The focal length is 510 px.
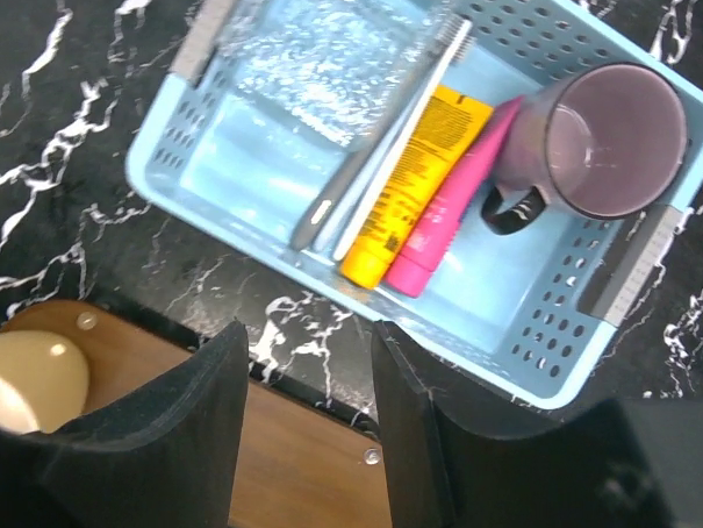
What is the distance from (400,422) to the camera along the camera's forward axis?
110 mm

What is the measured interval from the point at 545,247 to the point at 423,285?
0.11 m

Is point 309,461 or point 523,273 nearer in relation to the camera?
point 309,461

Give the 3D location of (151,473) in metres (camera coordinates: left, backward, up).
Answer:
(0.026, -0.064, -0.028)

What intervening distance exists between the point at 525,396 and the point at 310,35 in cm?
27.4

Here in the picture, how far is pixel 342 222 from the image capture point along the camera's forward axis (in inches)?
14.13

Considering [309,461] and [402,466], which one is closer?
[402,466]

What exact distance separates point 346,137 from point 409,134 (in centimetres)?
4.4

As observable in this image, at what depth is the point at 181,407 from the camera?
3.21 inches

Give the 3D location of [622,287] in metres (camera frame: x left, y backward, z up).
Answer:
(-0.163, -0.314, -0.014)

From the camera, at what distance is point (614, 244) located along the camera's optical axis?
0.34 meters

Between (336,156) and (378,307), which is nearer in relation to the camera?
(378,307)

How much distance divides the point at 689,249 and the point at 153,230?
411 millimetres

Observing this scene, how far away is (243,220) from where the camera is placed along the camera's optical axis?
0.35m

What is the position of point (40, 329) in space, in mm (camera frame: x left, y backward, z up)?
(204, -314, -43)

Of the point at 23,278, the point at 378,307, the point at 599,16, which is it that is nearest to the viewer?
the point at 378,307

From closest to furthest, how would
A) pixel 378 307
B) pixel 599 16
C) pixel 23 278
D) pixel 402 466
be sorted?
1. pixel 402 466
2. pixel 378 307
3. pixel 23 278
4. pixel 599 16

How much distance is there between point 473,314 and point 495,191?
0.09 m

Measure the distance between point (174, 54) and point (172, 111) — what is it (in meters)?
0.10

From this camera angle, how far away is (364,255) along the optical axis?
342 mm

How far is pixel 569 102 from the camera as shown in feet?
1.13

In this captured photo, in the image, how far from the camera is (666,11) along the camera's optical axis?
0.39 metres

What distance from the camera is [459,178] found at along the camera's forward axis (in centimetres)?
34.1
